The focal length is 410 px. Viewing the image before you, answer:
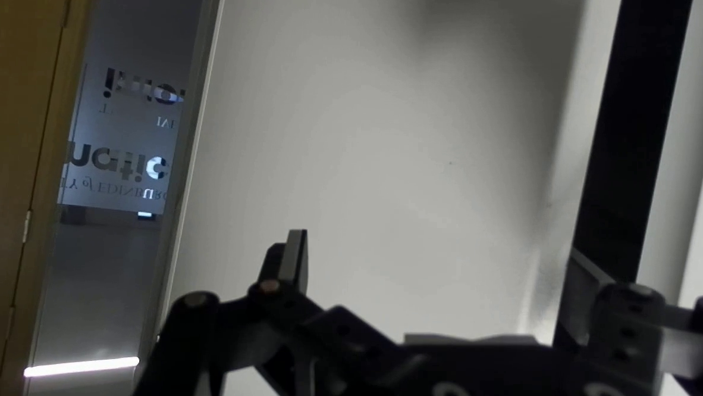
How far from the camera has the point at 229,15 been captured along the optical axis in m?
0.640

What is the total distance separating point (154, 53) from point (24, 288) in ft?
2.894

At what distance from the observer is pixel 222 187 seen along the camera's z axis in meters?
0.569

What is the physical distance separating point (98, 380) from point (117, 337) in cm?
15.7

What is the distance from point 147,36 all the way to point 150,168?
0.468 meters

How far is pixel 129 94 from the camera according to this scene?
139.9 cm

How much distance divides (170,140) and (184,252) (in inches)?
39.39

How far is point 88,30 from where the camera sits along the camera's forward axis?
50.74 inches

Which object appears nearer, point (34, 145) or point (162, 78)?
point (34, 145)

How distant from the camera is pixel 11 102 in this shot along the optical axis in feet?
3.754

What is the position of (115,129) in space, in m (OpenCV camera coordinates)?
(-0.820, -0.238, 1.383)

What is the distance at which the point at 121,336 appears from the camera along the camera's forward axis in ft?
4.837

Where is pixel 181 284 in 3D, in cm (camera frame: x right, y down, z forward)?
(-27.2, 13.9, 64.0)

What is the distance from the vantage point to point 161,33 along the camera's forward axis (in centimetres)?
144.7

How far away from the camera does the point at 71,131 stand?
1258mm

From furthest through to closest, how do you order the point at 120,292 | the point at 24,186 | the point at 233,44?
the point at 120,292 > the point at 24,186 > the point at 233,44

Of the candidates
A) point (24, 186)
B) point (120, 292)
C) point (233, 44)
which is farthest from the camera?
point (120, 292)

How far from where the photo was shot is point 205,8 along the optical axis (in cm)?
151.6

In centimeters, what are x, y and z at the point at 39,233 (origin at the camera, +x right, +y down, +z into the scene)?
(-97.2, 10.9, 123.3)

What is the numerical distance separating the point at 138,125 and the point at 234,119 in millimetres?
1061

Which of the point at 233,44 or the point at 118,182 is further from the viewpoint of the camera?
the point at 118,182

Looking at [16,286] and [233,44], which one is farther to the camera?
[16,286]

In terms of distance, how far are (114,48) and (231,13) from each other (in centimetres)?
96.3
